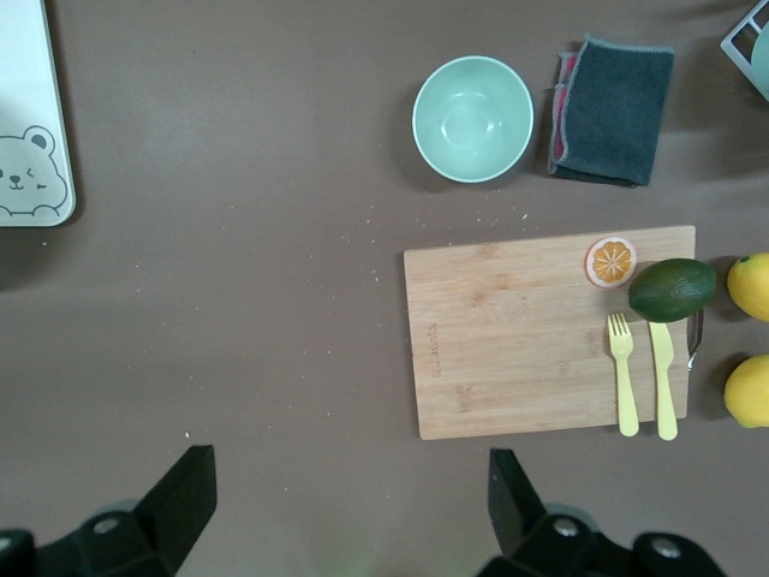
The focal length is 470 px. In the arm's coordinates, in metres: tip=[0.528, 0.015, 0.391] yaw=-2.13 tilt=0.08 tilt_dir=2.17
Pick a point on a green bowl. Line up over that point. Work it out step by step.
Green bowl: at (472, 118)
Where the gripper would land: (385, 277)
Gap right in the picture ≈ 0.096 m
Gap up in the picture ≈ 0.175 m
Picture right, in the arm's axes = (cos(yaw), sin(yaw)) = (cos(-2.13), sin(-2.13)) = (-0.531, -0.848)
Picture up, in the arm's axes = (-sin(yaw), cos(yaw)) = (0.848, -0.531)
Move = gap right · picture right + gap up · picture up = 0.096 · (-0.531, -0.848) + 0.175 · (0.848, -0.531) = (0.097, -0.174) m
New position = tip + move = (0.528, 0.015) + (0.097, -0.174) = (0.625, -0.159) m
Length of the move = √(0.097² + (-0.174)²) = 0.199 m
Already lined up (within 0.02 m)? 0.199 ≥ 0.02, so no
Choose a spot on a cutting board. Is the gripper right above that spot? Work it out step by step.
Cutting board: at (517, 343)
Where the gripper would land: (385, 277)
Gap right in the picture ≈ 0.153 m
Gap up in the picture ≈ -0.077 m
Picture right, in the arm's axes = (cos(yaw), sin(yaw)) = (cos(-2.13), sin(-2.13)) = (-0.531, -0.848)
Picture up, in the arm's axes = (-sin(yaw), cos(yaw)) = (0.848, -0.531)
Move = gap right · picture right + gap up · picture up = 0.153 · (-0.531, -0.848) + (-0.077) · (0.848, -0.531) = (-0.147, -0.089) m
New position = tip + move = (0.528, 0.015) + (-0.147, -0.089) = (0.381, -0.074) m
Length of the move = √((-0.147)² + (-0.089)²) = 0.172 m
Lined up (within 0.02 m)? 0.172 ≥ 0.02, so no
